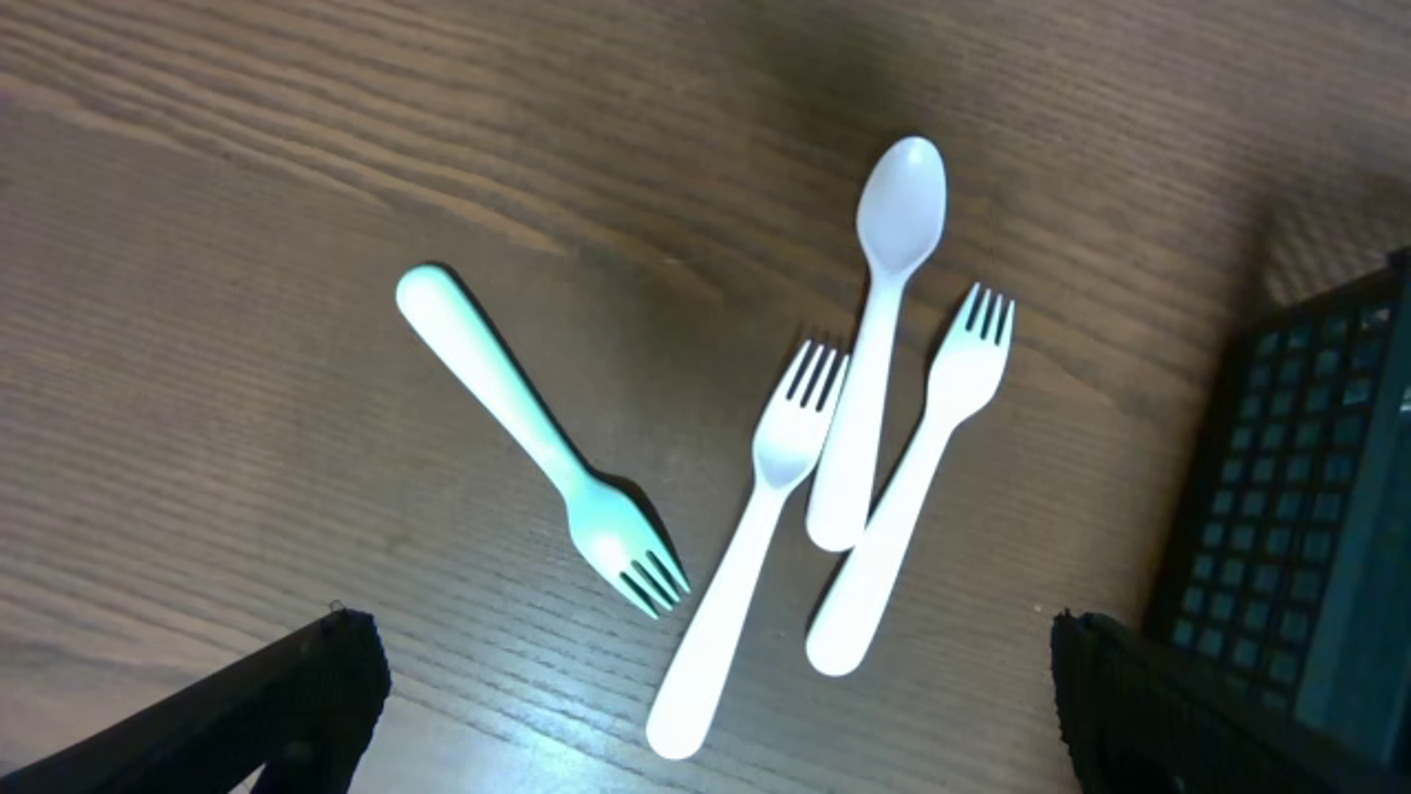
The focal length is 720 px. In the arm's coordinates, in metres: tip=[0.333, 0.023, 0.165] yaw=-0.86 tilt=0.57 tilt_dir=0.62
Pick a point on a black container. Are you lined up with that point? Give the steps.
Black container: pixel (1323, 508)
Going straight down, the gripper lands at: (680, 541)
Offset right in the image ~ 0.188 m
Offset up in the image ~ 0.015 m
Image right, in the arm's axes = (cos(yaw), sin(yaw)) = (cos(-0.86), sin(-0.86)) = (0.652, -0.758)
Image up, in the arm's axes = (-sin(yaw), cos(yaw)) = (0.758, 0.652)
Move = offset right * image right + offset up * image up = 0.188 * (0.652, -0.758) + 0.015 * (0.758, 0.652) = (0.134, -0.133) m
New position = tip + move = (0.333, 0.023) + (0.134, -0.133) = (0.467, -0.110) m
Length of the move = sqrt(0.134**2 + (-0.133)**2) = 0.189 m
Lined up (within 0.02 m)? 0.189 >= 0.02, so no
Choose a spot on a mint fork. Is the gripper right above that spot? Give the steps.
Mint fork: pixel (530, 442)
Going straight down, the gripper lands at: (680, 541)
Offset right in the image ~ -0.057 m
Offset up in the image ~ 0.035 m
Image right, in the arm's axes = (cos(yaw), sin(yaw)) = (cos(-0.86), sin(-0.86)) = (0.652, -0.758)
Image up, in the arm's axes = (-sin(yaw), cos(yaw)) = (0.758, 0.652)
Move = offset right * image right + offset up * image up = -0.057 * (0.652, -0.758) + 0.035 * (0.758, 0.652) = (-0.011, 0.066) m
New position = tip + move = (0.333, 0.023) + (-0.011, 0.066) = (0.322, 0.089) m
Length of the move = sqrt((-0.011)**2 + 0.066**2) = 0.067 m
Lined up (within 0.02 m)? 0.067 >= 0.02, so no
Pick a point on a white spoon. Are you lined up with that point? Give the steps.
White spoon: pixel (878, 309)
Going straight down, the gripper lands at: (680, 541)
Offset right in the image ~ 0.075 m
Offset up in the image ~ 0.089 m
Image right, in the arm's axes = (cos(yaw), sin(yaw)) = (cos(-0.86), sin(-0.86)) = (0.652, -0.758)
Image up, in the arm's axes = (-sin(yaw), cos(yaw)) = (0.758, 0.652)
Move = offset right * image right + offset up * image up = 0.075 * (0.652, -0.758) + 0.089 * (0.758, 0.652) = (0.116, 0.001) m
New position = tip + move = (0.333, 0.023) + (0.116, 0.001) = (0.449, 0.024) m
Length of the move = sqrt(0.116**2 + 0.001**2) = 0.116 m
Lined up (within 0.02 m)? 0.116 >= 0.02, so no
